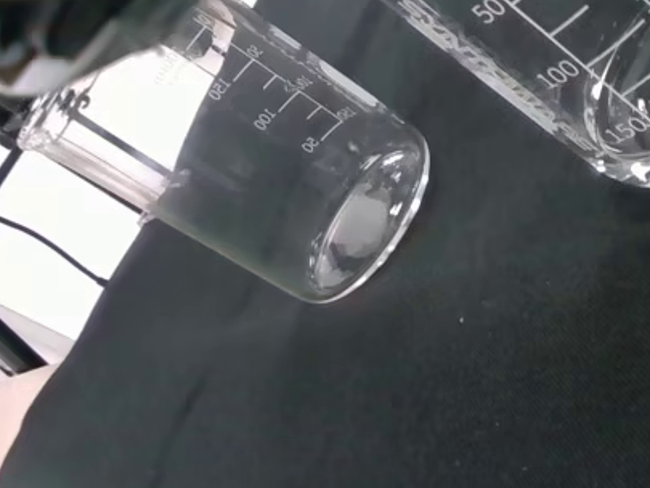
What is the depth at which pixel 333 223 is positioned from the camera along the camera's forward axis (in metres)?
0.278

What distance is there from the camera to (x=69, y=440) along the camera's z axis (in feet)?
1.474

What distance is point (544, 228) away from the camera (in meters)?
0.211

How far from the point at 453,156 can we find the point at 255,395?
0.310ft

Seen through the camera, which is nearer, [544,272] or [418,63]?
[544,272]

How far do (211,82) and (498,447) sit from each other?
0.408ft

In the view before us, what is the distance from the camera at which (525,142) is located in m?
0.239

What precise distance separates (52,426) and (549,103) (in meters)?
0.380

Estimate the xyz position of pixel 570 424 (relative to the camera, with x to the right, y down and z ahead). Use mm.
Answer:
(43, 32, 170)

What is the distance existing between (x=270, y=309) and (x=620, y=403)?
0.178 meters

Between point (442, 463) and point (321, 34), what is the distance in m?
0.305

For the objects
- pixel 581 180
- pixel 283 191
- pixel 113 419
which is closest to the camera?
pixel 581 180

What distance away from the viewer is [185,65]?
25.2 centimetres

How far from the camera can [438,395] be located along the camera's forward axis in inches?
8.34

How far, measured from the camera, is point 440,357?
22.0cm

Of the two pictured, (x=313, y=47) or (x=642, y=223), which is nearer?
(x=642, y=223)

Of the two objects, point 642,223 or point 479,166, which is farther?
point 479,166

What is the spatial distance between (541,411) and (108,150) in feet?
0.438

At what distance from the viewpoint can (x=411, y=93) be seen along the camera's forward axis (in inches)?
12.73

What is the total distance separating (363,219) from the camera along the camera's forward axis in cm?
27.7

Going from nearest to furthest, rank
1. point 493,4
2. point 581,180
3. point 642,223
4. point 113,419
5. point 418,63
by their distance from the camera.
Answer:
point 493,4
point 642,223
point 581,180
point 418,63
point 113,419

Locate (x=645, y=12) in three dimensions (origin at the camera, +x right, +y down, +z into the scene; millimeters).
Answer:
(51, -37, 154)

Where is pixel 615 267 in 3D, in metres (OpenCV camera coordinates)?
(0.055, 0.004, 0.182)
